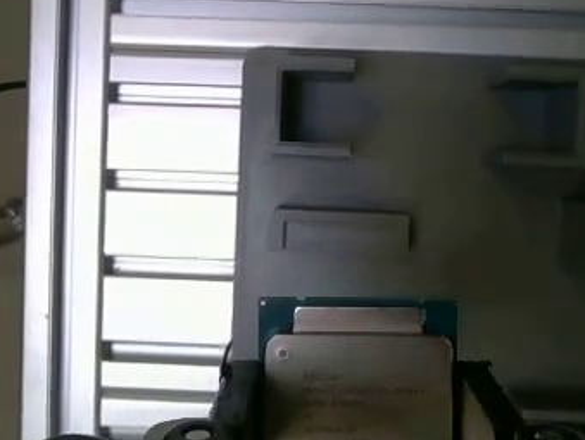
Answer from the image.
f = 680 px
Comparing how far the surface at (47, 118) and the surface at (245, 406) are from the camera, the farther is the surface at (47, 118).
The distance from the camera to the surface at (161, 150) is 0.31 m.
From the viewpoint of this photo, the surface at (130, 245) is 0.32 m away.
In camera coordinates, the surface at (78, 416) has a depth of 0.32 m.
A string stretched from the surface at (161, 150) to the surface at (373, 100) would measure 0.10 m.
The picture puts the surface at (373, 100) at a depth of 0.30 m.
The z-distance from the camera to the surface at (468, 223) is 0.30 m.
The 3D distance between the surface at (78, 416) and the surface at (468, 223) comes to 0.20 m.
